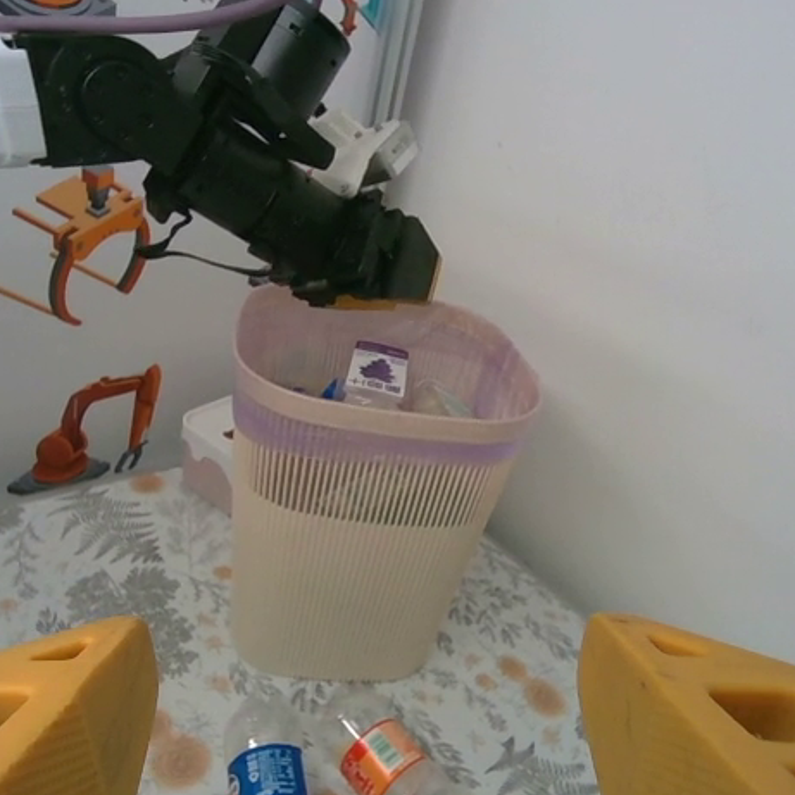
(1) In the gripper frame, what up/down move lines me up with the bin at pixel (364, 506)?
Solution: Move the gripper 8.8 in down.
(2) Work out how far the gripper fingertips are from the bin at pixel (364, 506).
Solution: It measures 16.5 in.
